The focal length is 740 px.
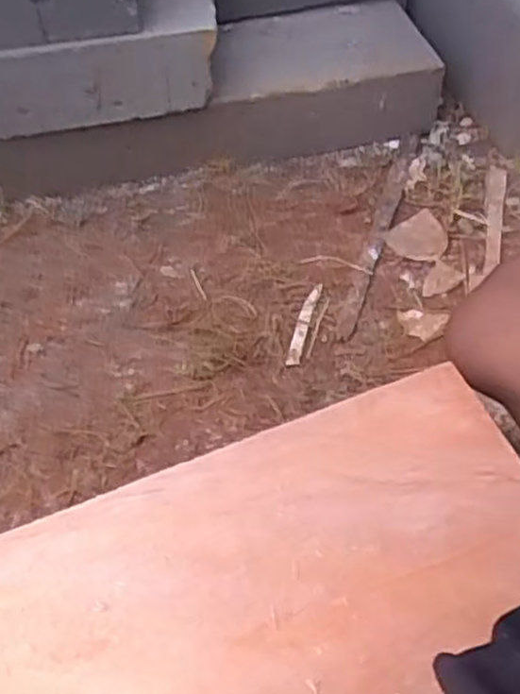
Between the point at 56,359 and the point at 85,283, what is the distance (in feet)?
0.35

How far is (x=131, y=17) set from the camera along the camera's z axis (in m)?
0.81

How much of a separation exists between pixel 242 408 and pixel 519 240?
400mm

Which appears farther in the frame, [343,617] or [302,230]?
[302,230]

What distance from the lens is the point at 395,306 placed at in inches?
32.66

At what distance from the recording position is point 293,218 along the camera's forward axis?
0.92m

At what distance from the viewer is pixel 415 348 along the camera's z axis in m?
0.80

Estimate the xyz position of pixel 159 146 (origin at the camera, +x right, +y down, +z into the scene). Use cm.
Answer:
(-12.6, -25.0, 93.2)

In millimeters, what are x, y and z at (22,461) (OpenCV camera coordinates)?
(-230, 111, 702)

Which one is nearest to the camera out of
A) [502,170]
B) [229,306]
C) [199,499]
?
[199,499]

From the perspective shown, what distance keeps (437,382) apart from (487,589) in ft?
0.45

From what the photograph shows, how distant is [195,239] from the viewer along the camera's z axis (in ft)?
2.93

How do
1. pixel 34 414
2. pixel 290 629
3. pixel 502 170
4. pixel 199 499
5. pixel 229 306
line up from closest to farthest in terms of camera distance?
pixel 290 629 → pixel 199 499 → pixel 34 414 → pixel 229 306 → pixel 502 170

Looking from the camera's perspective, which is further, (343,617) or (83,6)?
(83,6)

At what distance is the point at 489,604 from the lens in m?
0.40

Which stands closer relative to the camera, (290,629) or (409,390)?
(290,629)

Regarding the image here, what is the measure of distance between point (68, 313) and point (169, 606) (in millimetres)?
493

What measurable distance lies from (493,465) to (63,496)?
0.40 metres

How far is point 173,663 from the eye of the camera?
388 mm

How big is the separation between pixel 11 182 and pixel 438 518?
717 millimetres

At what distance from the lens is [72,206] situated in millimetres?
940

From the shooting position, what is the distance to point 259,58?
102.0 centimetres

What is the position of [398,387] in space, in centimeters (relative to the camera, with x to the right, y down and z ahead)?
(9.0, 2.7, 48.3)
